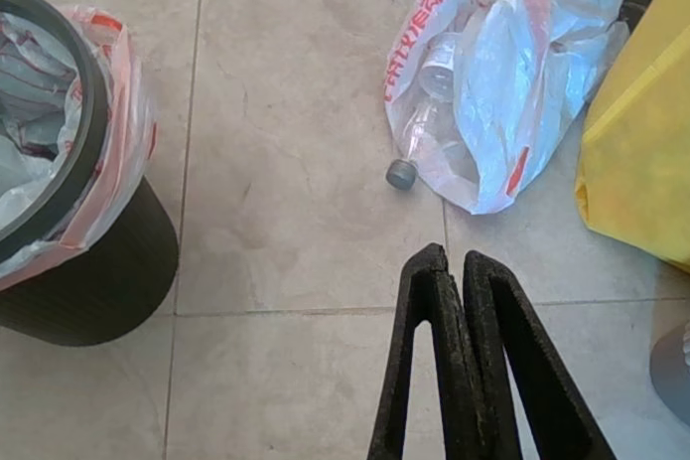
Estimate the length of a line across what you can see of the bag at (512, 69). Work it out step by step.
Actual size ≈ 21.0 cm
Edges: (414, 8), (580, 111)
Size in the image = √((580 - 414)² + (111 - 8)²) = 195 px
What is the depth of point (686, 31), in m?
0.517
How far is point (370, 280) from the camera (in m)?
0.709
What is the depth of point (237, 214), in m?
0.732
